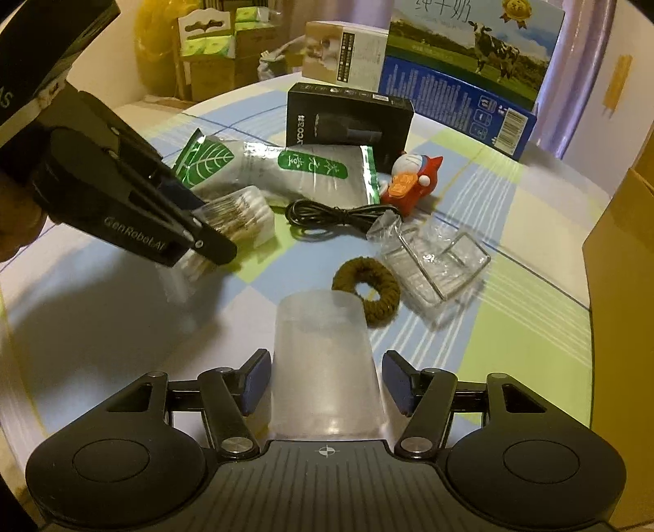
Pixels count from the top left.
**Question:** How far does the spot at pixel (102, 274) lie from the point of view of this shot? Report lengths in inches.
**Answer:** 7.6 in

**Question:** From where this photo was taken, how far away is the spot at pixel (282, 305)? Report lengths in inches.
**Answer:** 5.7 in

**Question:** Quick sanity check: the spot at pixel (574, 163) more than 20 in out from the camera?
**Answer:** Yes

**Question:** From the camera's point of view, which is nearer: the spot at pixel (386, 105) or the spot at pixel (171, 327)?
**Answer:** The spot at pixel (171, 327)

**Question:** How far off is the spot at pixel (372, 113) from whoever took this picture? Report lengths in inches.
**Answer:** 10.5 in

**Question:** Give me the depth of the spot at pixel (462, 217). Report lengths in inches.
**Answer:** 11.2 in

